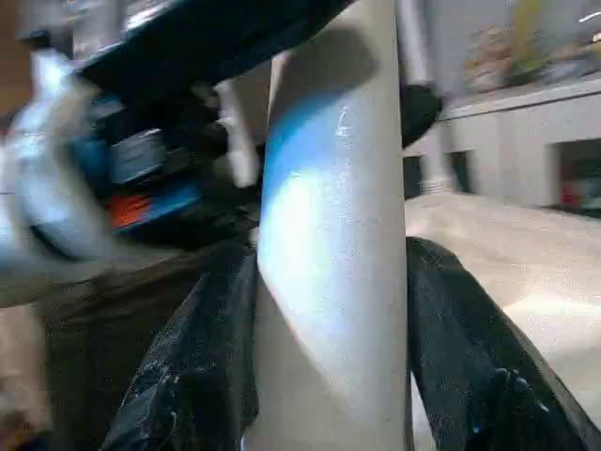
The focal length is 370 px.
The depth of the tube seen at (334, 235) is 8.9 cm.
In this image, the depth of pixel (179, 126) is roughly 12.8 cm.
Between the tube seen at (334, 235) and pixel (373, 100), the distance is 4.1 cm.
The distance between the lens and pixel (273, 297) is 8.8 cm.
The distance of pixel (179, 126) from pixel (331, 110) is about 5.8 cm.
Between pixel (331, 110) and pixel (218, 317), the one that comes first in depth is pixel (218, 317).
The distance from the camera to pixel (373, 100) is 10.1 cm.
